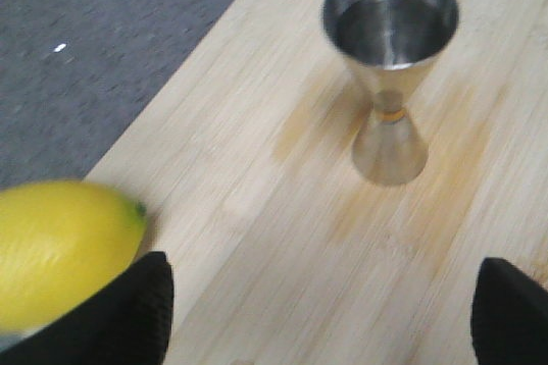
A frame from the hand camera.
Question: How big a vertical shift, in the end effector's frame, aims the gripper at the jigger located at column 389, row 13?
Answer: Approximately 5.2 centimeters up.

Question: What's the sideways correction so the jaws line up with the jigger?
Answer: Something like 2.6 centimeters to the right.

Question: In the left-right direction, how far is the lemon from the fingers?
Answer: Roughly 10.3 centimeters to the left for the lemon.

Question: What's the spacing between the jaw tips and the wooden board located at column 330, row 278?
Answer: Looks like 13.3 centimeters.

Question: How much more must the gripper move forward for its fingers to be level with the lemon?
Answer: About 8.6 centimeters, forward only.

Question: If the gripper moves 4.3 centimeters in the direction it points, is it still short of the jigger, or not? Write 1 for yes and 0 for no.
Answer: 1

